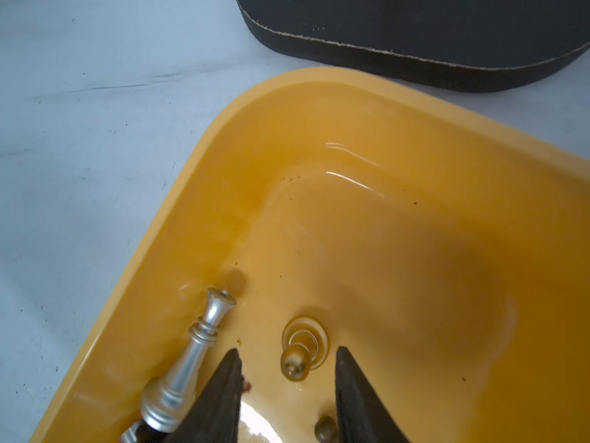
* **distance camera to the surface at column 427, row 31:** 13cm
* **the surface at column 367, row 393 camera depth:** 7cm
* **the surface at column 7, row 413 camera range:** 17cm
